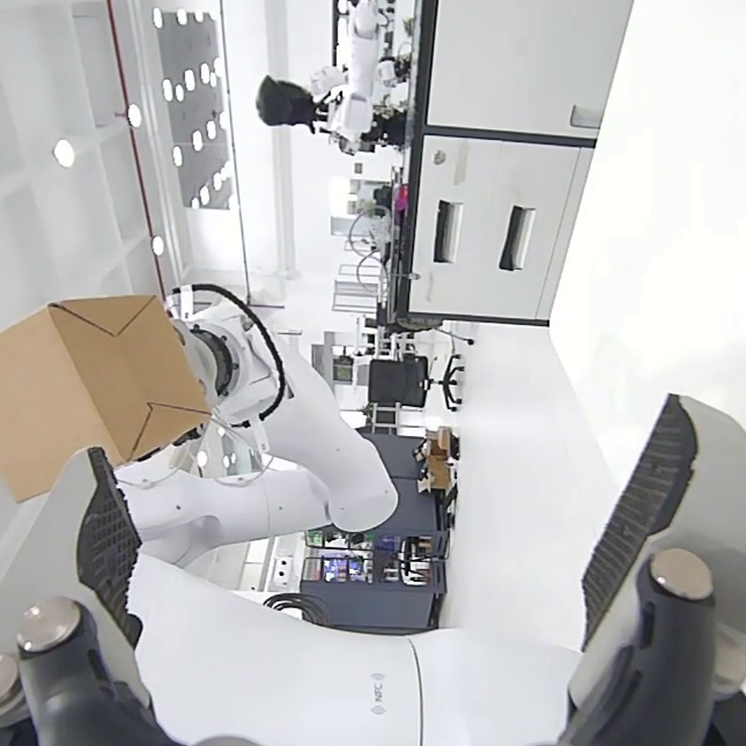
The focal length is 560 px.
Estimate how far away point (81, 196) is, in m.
5.123
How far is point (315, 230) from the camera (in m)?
6.420
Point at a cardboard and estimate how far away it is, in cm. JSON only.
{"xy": [86, 371], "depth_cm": 26.4}
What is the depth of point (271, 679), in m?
0.497
